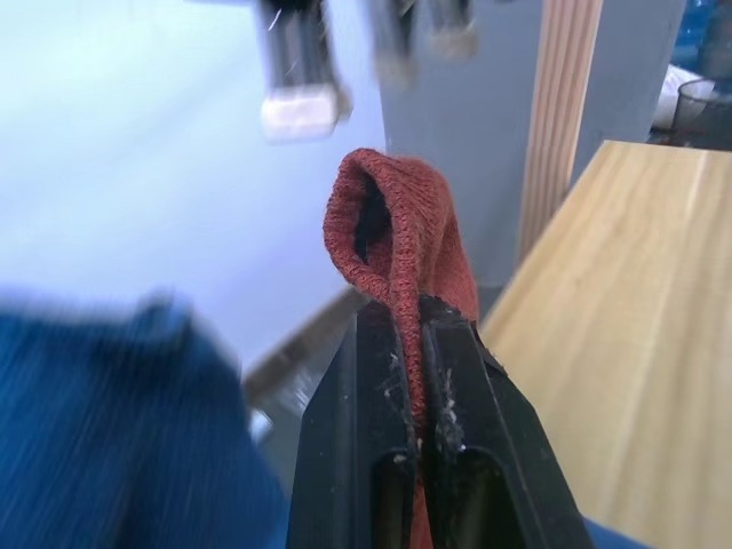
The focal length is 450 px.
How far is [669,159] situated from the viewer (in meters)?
0.405

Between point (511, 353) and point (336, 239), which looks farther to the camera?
point (511, 353)

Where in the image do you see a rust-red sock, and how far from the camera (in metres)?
[395,223], 0.090 metres

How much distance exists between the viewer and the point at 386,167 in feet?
0.305

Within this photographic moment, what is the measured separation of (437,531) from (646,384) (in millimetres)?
245

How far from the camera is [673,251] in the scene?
0.318 m

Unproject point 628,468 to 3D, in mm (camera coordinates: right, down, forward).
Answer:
(133, 97, 222)

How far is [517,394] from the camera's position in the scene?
0.069 meters

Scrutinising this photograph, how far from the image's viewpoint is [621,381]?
258 millimetres

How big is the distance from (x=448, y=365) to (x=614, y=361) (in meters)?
0.246

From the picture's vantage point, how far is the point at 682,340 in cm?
26.9

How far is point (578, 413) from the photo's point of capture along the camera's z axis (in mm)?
249

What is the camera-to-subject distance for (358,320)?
0.258 ft

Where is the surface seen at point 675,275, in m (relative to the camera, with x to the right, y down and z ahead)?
(0.213, 0.001, 0.301)

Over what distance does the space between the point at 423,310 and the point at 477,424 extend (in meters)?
0.025

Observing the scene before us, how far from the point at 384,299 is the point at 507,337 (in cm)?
23.4

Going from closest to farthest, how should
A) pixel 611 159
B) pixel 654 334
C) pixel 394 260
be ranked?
pixel 394 260, pixel 654 334, pixel 611 159

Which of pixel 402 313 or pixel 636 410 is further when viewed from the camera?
pixel 636 410
